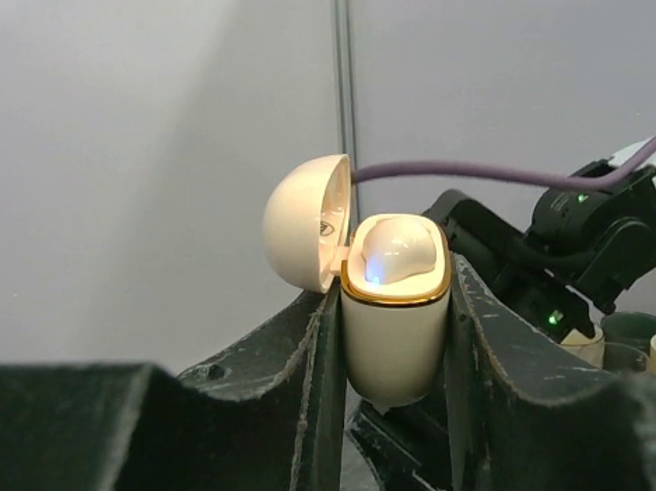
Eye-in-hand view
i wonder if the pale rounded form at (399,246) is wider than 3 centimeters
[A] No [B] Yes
[A]
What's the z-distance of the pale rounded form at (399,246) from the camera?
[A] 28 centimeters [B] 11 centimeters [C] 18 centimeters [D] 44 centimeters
[B]
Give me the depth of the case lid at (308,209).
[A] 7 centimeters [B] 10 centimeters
[B]
